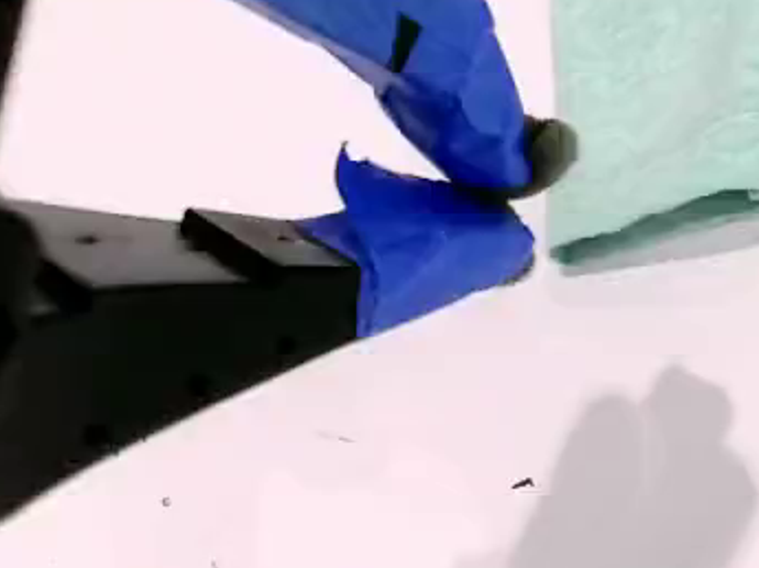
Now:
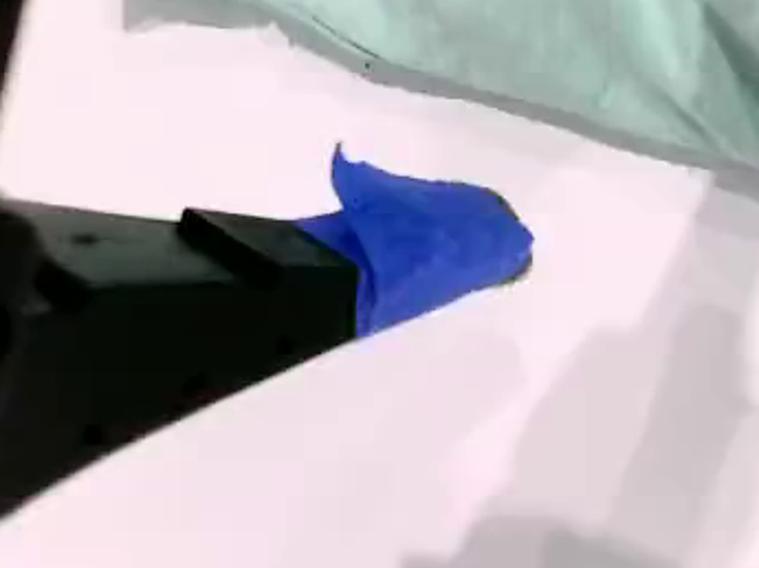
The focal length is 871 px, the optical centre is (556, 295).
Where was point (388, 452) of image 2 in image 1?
out of view
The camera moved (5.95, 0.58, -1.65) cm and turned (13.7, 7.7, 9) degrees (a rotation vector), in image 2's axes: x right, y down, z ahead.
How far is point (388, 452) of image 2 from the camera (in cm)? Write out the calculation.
Same point in image 1: out of view, so can't triangulate
Depth by eye: about 17.5 cm
